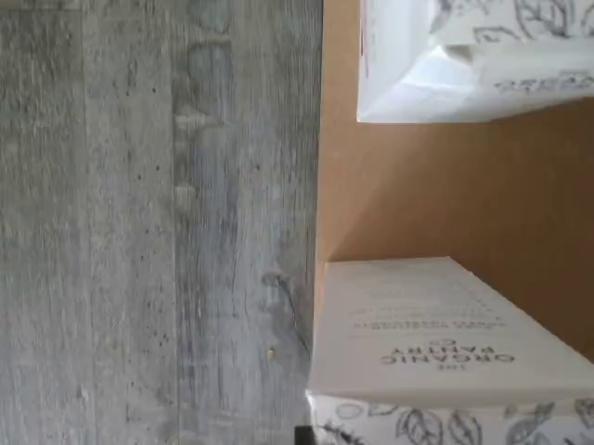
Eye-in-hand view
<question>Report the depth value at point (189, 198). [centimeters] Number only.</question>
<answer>36.4</answer>
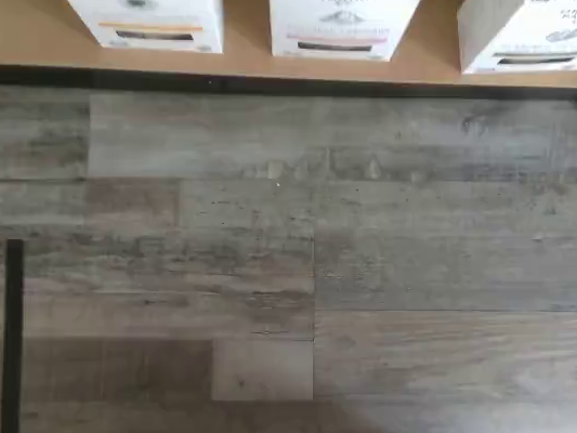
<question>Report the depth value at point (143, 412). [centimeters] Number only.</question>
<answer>69.0</answer>
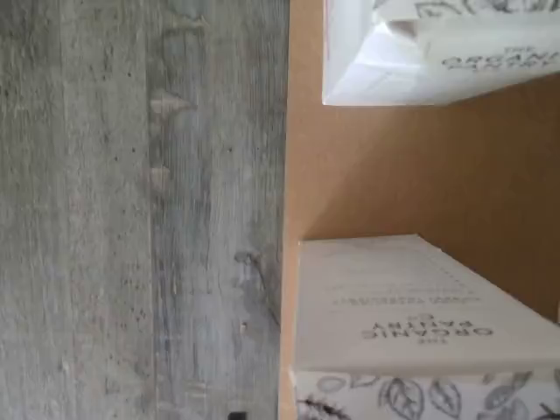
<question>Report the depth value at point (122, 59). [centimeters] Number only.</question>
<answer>34.7</answer>
